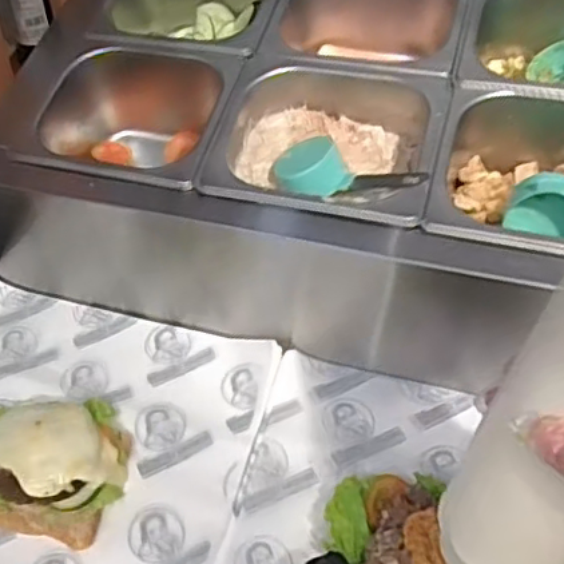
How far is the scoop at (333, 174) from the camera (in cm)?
59.3
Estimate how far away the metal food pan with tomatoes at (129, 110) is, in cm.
69.5
